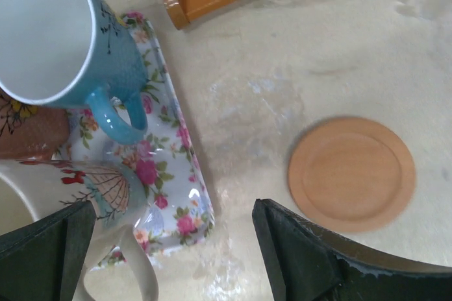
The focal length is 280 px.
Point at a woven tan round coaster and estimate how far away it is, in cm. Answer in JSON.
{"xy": [352, 174], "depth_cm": 21.5}
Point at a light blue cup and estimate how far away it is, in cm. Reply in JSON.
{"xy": [65, 61], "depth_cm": 22.4}
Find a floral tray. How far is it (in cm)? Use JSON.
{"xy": [163, 161], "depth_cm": 25.7}
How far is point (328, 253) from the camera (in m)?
0.076
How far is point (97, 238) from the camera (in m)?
0.167
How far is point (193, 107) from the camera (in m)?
0.250
